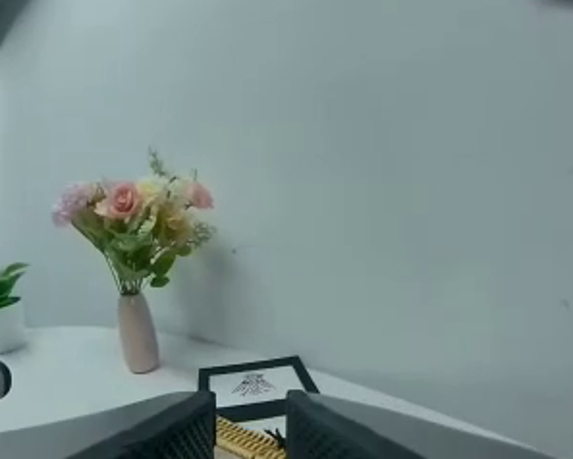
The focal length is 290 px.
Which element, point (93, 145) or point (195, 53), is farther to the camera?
point (93, 145)

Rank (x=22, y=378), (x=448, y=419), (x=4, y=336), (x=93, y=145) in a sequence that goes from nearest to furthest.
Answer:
1. (x=448, y=419)
2. (x=22, y=378)
3. (x=4, y=336)
4. (x=93, y=145)

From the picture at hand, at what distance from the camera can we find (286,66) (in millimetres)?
413

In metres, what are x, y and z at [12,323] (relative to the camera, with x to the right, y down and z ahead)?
(-0.564, 0.190, 0.436)

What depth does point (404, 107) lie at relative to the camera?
1.154 feet

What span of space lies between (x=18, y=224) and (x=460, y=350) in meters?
1.474

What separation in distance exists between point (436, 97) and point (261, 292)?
0.372 meters

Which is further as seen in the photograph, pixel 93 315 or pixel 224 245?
pixel 93 315

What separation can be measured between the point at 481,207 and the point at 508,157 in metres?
0.068

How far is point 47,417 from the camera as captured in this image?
0.890 ft

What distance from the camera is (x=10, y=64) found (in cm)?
97.2

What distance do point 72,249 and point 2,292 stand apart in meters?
0.281

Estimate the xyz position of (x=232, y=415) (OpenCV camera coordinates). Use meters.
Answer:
(-0.060, 0.222, 0.306)

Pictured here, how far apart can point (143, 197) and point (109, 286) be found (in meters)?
0.438

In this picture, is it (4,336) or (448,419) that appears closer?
(448,419)

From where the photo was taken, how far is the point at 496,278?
0.320 meters

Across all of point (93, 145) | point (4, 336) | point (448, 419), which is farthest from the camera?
point (93, 145)

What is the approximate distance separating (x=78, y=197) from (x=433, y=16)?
525 mm

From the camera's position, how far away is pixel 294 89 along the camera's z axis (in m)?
0.412

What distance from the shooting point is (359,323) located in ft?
1.304

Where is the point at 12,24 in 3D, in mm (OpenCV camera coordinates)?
(-1449, -1175, 1020)

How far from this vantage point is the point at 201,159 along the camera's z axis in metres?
0.492

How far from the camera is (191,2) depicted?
47.6 cm
